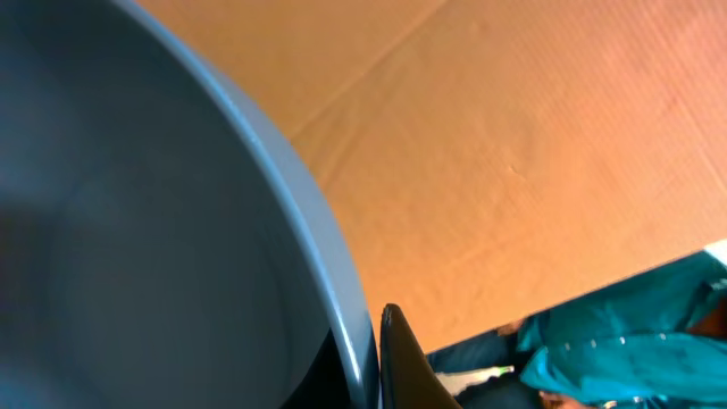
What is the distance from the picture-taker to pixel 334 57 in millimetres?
458

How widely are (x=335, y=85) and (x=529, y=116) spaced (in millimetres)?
236

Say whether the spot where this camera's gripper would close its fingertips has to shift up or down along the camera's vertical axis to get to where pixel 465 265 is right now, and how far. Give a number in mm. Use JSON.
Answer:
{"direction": "down", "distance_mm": 52}

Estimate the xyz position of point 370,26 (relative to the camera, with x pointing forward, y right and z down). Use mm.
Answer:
(429, 13, -205)

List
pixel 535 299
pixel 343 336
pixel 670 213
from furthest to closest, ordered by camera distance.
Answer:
pixel 535 299 > pixel 670 213 > pixel 343 336

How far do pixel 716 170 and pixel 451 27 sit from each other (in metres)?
0.315

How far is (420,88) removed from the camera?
0.438 meters

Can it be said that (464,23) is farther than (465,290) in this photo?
No

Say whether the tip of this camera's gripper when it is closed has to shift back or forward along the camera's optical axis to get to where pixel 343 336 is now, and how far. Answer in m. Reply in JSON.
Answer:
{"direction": "back", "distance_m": 0.029}

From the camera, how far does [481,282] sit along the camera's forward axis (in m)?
0.510

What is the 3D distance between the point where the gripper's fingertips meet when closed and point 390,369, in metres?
0.034

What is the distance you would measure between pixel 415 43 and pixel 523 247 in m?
0.286

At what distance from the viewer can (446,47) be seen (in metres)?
0.412

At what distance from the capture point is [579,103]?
39.3 centimetres

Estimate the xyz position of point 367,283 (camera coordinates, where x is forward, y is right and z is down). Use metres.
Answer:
(0.576, 0.012, 0.127)

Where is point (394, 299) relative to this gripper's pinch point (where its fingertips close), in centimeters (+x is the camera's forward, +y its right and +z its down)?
(47.6, 5.4, 11.5)

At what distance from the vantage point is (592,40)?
14.51 inches

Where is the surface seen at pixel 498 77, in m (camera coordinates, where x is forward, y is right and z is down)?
(0.408, 0.153, -0.138)

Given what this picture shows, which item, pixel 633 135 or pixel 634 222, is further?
pixel 634 222

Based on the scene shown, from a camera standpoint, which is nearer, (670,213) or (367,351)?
(367,351)

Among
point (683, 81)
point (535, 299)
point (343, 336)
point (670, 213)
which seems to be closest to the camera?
point (343, 336)

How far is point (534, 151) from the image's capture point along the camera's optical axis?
1.396 ft

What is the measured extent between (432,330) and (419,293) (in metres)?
0.068

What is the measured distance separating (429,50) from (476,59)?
0.174 ft

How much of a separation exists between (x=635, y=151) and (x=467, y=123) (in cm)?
18.0

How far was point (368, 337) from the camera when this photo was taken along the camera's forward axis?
0.246 feet

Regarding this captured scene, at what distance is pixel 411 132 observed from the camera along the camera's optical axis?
46.3 cm
